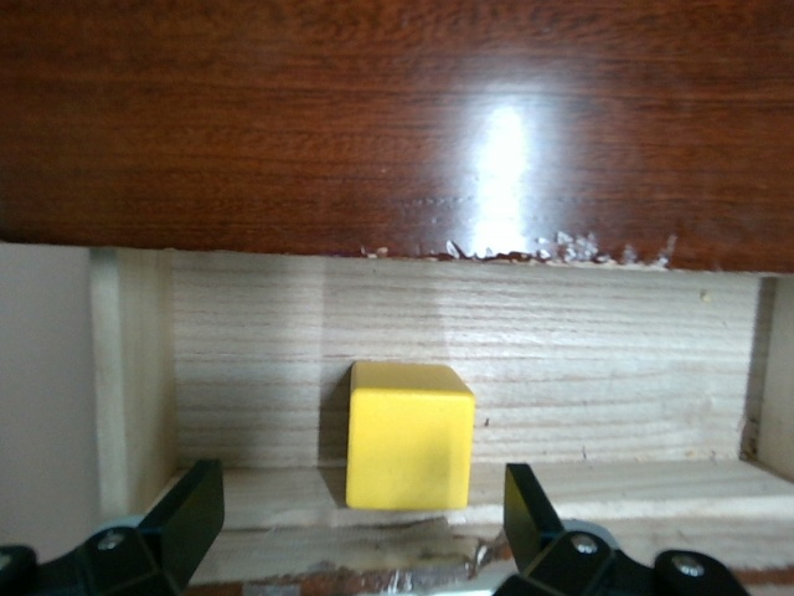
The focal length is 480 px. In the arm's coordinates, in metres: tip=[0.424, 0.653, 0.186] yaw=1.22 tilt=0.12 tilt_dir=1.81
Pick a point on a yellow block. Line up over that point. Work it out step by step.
Yellow block: at (412, 410)
Spot straight below the gripper: (366, 452)
Offset right in the image ≈ 0.018 m
Offset up in the image ≈ 0.015 m
Image right, in the arm's axes = (cos(yaw), sin(yaw)) = (cos(1.22), sin(1.22)) = (0.344, 0.939)
Image up, in the arm's axes = (-sin(yaw), cos(yaw)) = (-0.939, 0.344)
Move = offset right × image right + offset up × image up = 0.018 × (0.344, 0.939) + 0.015 × (-0.939, 0.344) = (-0.008, 0.022) m
Goal = tip + move = (0.424, 0.653) + (-0.008, 0.022) = (0.416, 0.675) m
Distance to move = √((-0.008)² + 0.022²) = 0.023 m
Lined up before moving (within 0.02 m)? 0.023 ≥ 0.02, so no
